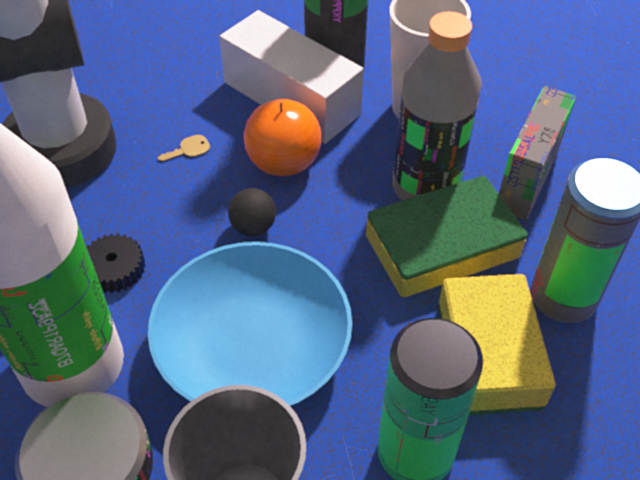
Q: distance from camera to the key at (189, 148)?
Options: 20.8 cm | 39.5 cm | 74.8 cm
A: 74.8 cm
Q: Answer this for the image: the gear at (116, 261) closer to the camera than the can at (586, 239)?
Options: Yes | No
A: No
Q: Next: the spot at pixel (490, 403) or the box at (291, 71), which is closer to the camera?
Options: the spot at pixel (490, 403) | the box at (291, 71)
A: the spot at pixel (490, 403)
